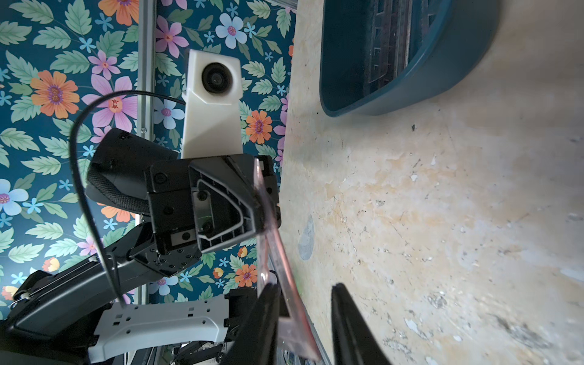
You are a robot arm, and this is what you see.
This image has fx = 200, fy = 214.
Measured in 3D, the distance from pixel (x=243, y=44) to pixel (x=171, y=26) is 197 mm.
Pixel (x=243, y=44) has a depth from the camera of 646 mm.
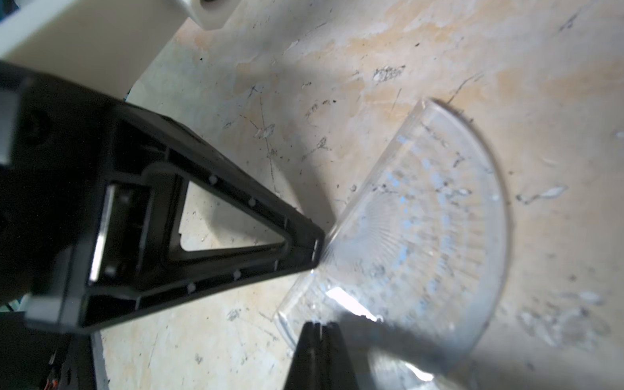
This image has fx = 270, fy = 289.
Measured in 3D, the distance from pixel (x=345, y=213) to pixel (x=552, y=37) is 82 mm.
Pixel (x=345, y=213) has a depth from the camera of 105 mm.
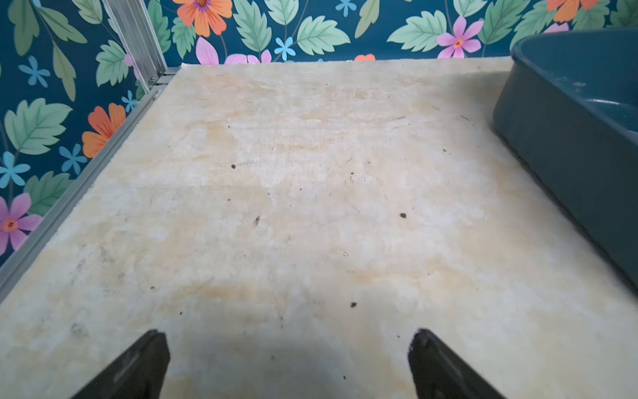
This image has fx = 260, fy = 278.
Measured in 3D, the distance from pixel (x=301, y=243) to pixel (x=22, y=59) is 347 mm.
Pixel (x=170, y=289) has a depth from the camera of 174 mm.
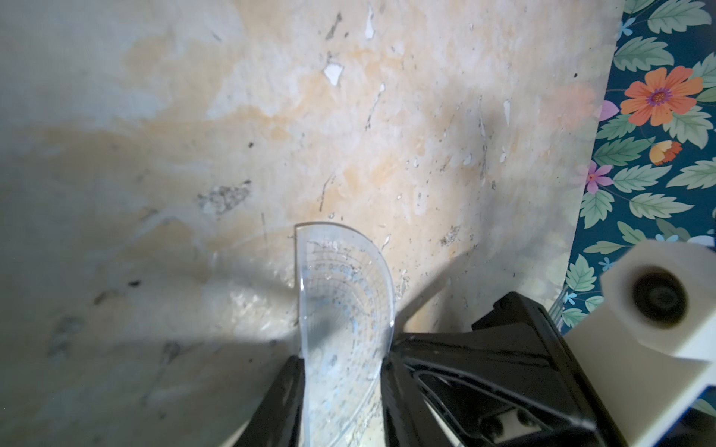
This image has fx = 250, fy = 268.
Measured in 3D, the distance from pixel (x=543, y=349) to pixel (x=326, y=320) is 119 mm.
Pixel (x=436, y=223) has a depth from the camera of 150 mm.
